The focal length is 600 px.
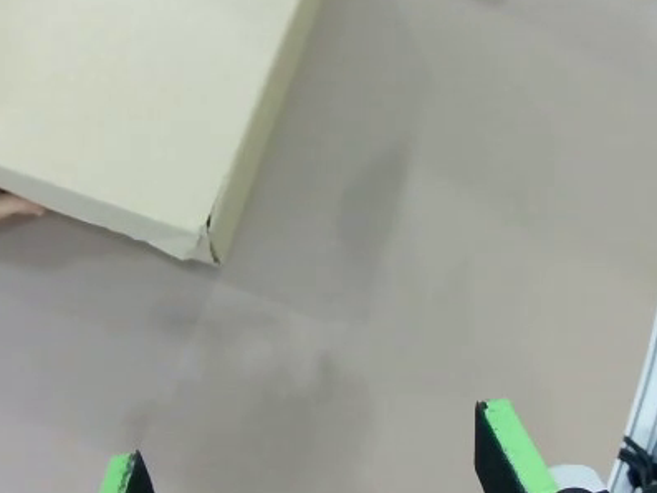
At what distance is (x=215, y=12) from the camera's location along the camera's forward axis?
0.323 meters

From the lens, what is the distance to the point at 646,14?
1.684 feet

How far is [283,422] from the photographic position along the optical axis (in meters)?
0.403

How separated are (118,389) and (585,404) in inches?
13.94

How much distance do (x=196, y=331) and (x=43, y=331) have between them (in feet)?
0.370

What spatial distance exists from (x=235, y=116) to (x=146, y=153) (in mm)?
52

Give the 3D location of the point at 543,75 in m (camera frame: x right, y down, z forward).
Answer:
(0.186, -0.147, 0.479)

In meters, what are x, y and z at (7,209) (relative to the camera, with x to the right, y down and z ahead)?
(-0.214, -0.027, 0.361)

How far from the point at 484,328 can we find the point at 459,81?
196mm

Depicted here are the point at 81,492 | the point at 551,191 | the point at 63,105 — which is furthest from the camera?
the point at 551,191

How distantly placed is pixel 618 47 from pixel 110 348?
51.0 centimetres

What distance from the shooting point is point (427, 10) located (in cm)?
47.4

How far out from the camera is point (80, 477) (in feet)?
1.237

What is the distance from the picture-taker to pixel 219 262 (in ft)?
1.321

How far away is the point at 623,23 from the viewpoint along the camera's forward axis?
0.505 meters

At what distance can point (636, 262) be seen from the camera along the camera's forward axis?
1.512 ft

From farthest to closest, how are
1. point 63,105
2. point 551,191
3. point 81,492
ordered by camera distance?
point 551,191 > point 81,492 > point 63,105

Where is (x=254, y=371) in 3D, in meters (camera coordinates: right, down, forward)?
(-0.051, 0.087, 0.407)

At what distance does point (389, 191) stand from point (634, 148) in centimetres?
23.5

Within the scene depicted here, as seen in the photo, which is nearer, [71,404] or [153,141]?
[153,141]

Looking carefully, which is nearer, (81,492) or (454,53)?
(81,492)

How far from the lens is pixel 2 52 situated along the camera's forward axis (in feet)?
0.994
